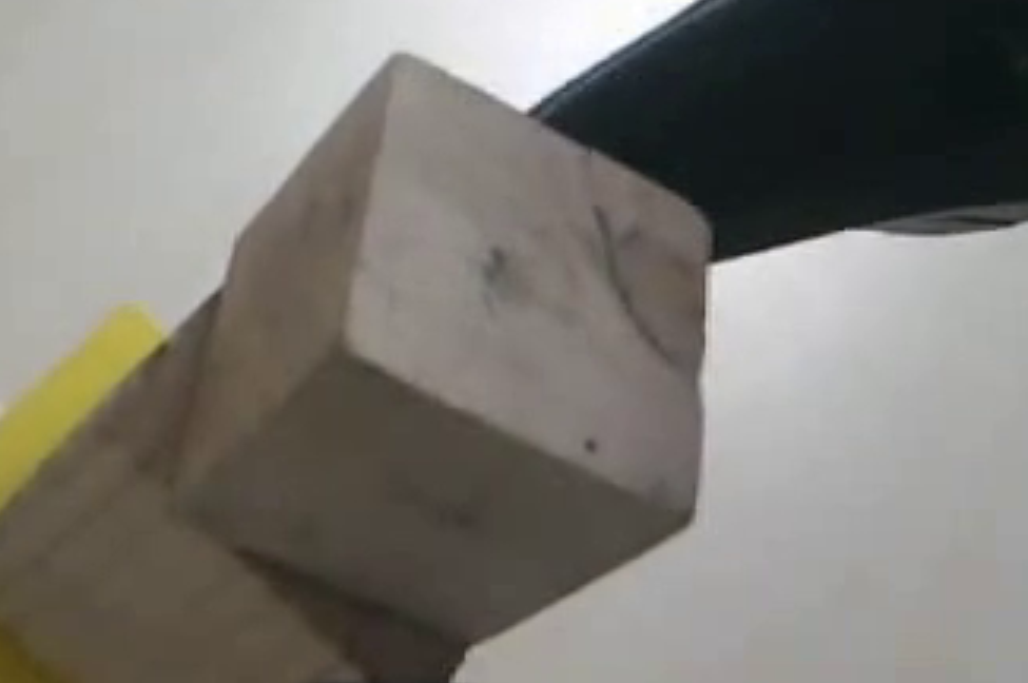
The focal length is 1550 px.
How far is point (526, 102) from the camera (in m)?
0.513
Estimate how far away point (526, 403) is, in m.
0.141
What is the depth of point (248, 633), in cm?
17.0
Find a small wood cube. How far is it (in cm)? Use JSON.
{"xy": [447, 418], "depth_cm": 13.8}
